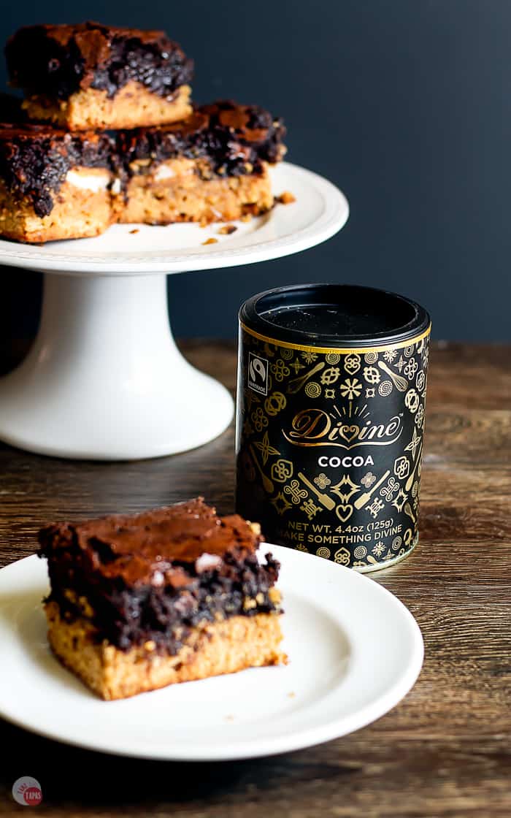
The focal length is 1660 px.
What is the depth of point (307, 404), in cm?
63.1
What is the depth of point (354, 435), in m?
0.634
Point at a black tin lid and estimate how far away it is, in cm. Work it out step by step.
Location: (333, 317)
Endpoints: (239, 313), (429, 320)
Size in the image = sqrt((429 - 239)^2 + (320 - 313)^2) = 190 px
Actual size: about 7.5 cm
Depth = focal length * actual size / size in the image = 1660 * 7.5 / 190 = 65.5 cm
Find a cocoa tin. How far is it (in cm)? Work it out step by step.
Location: (332, 421)
Endpoints: (325, 284), (342, 564)
Size in the image = sqrt((342 - 325)^2 + (564 - 284)^2) = 281 px
Actual size: about 10.9 cm
Depth = focal length * actual size / size in the image = 1660 * 10.9 / 281 = 64.4 cm
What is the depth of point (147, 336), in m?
0.802
